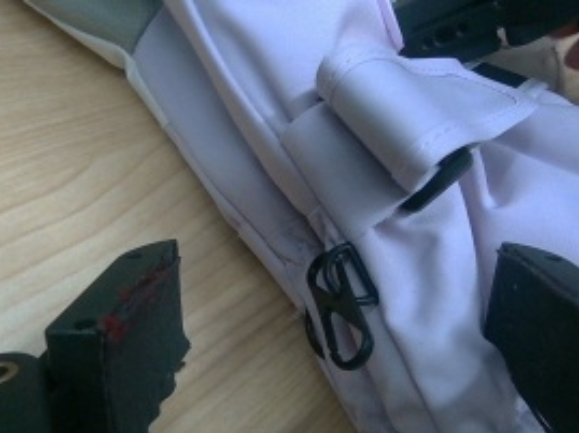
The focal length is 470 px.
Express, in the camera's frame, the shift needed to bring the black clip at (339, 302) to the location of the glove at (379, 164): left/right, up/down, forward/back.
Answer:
right 8 mm, then up 26 mm, then back 2 mm
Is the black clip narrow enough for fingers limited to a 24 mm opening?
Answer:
yep
